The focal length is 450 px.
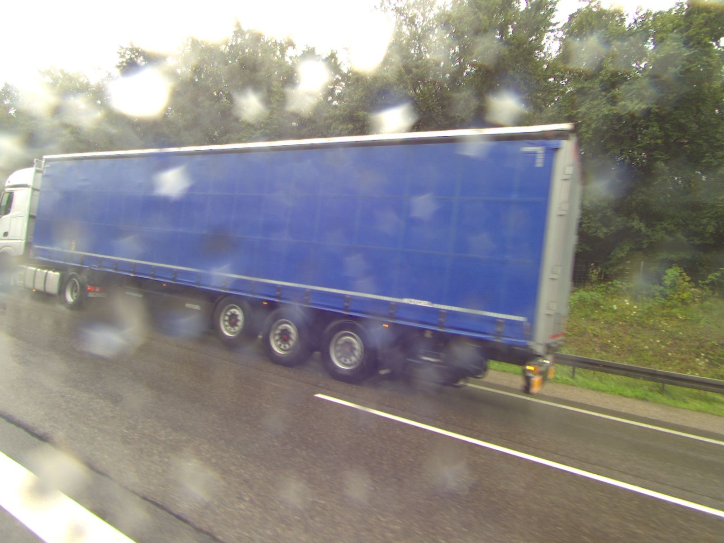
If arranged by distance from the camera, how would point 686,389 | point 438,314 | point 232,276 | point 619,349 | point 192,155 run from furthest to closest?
point 619,349 → point 686,389 → point 192,155 → point 232,276 → point 438,314

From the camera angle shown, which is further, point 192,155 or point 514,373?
point 192,155

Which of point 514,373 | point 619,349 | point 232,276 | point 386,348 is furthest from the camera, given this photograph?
point 619,349

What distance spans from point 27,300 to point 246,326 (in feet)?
23.6

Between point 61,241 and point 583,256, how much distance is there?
40.0ft

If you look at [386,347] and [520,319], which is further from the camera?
[386,347]

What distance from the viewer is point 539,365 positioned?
20.7 feet

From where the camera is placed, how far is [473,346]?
21.7 ft

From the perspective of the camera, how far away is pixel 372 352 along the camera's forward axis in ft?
23.2

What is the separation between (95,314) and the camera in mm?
10664

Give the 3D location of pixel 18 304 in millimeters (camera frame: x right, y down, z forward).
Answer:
(-8422, 770, 10452)

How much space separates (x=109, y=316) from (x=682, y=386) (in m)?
14.4

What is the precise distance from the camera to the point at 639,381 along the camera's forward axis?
12276mm

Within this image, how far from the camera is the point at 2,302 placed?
10.8 metres

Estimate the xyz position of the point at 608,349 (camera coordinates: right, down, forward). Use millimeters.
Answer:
(7325, 2238, 13717)

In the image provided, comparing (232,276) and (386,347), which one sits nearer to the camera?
(386,347)

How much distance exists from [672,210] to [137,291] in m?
18.8

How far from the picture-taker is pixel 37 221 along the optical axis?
1232 centimetres

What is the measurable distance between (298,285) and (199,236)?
2.74 meters

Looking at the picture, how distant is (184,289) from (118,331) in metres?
1.50

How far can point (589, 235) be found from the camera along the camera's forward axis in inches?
227

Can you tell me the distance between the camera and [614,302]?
15073mm

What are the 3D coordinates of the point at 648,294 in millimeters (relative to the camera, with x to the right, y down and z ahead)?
(9388, 758, 15255)
